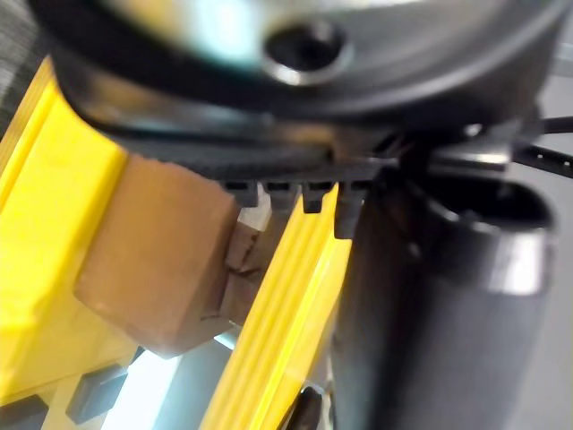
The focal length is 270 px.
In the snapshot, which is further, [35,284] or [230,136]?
[35,284]

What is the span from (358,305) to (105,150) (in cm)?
70.3

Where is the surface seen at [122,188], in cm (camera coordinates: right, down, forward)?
(-39.2, -9.4, 59.8)

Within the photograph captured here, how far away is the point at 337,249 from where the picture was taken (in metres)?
0.28

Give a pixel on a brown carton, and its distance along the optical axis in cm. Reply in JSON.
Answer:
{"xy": [153, 270], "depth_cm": 56.3}

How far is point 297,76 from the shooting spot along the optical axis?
0.04m

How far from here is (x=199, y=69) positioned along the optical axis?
0.04m

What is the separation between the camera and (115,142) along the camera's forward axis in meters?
0.06

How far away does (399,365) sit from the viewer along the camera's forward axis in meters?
0.05

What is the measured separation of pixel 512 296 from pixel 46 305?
0.83 meters

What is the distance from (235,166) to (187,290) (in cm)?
51.1

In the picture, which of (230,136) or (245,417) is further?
(245,417)

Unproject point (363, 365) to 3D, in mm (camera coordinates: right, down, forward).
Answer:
(14, 29, 59)

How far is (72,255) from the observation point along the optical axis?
602 mm

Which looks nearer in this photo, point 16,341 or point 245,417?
point 245,417

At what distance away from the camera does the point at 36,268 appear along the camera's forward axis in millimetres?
551

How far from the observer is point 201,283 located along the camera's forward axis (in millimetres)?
516

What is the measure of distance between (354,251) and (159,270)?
582 millimetres
